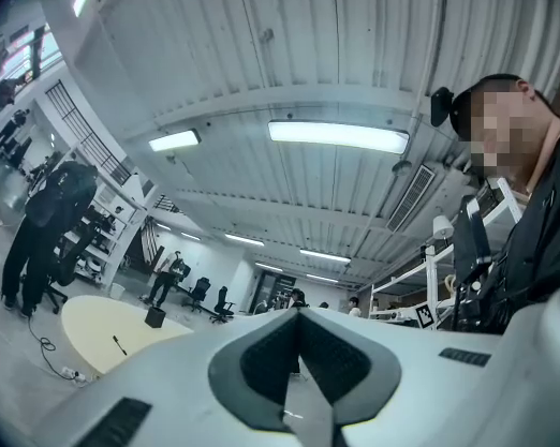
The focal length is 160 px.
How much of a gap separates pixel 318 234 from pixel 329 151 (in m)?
2.18

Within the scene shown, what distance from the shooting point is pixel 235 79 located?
4.279 ft

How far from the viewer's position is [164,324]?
97.9 centimetres

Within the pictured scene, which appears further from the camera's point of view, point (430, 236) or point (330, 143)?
point (430, 236)

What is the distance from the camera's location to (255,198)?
3.15 metres

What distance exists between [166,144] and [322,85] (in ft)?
6.93

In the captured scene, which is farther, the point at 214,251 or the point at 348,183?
the point at 214,251

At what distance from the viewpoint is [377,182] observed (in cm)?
187.2

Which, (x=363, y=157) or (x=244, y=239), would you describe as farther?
(x=244, y=239)

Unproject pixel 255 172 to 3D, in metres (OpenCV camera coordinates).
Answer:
(-0.385, -0.810, 2.482)

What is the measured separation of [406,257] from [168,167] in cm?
531.9

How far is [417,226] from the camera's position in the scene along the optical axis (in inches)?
70.85

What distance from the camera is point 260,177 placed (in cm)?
256.7

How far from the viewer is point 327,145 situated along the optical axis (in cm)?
169.0

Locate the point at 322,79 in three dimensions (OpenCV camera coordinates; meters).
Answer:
(0.345, -1.262, 1.107)

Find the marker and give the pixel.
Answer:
(116,340)

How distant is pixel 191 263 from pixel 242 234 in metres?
2.20

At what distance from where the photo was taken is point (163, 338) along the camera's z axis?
0.75m
